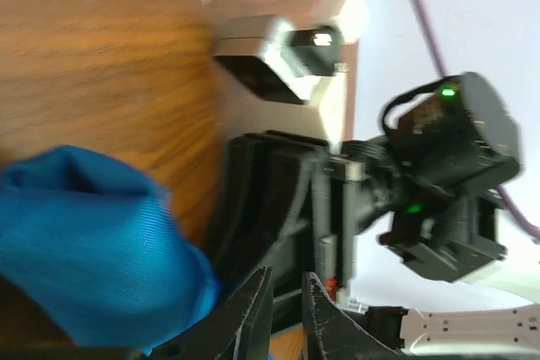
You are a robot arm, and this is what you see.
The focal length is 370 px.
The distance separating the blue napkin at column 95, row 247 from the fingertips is 7.4 cm.
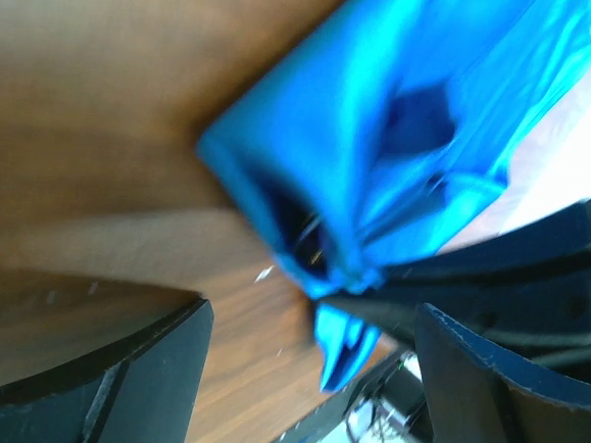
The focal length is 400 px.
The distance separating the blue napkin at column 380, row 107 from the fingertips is 7.5 cm.
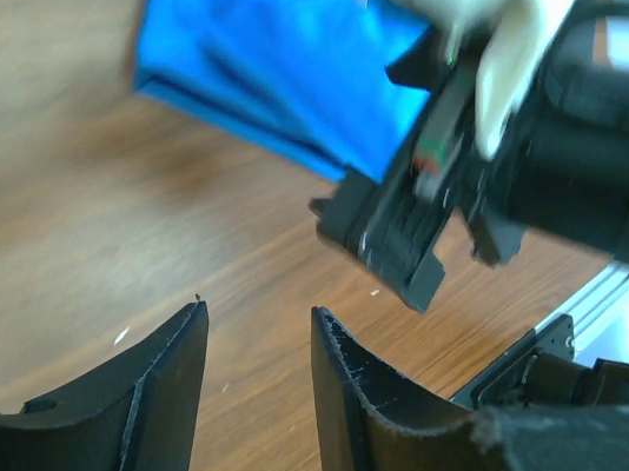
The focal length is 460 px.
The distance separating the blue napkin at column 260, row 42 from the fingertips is 20.0 cm.
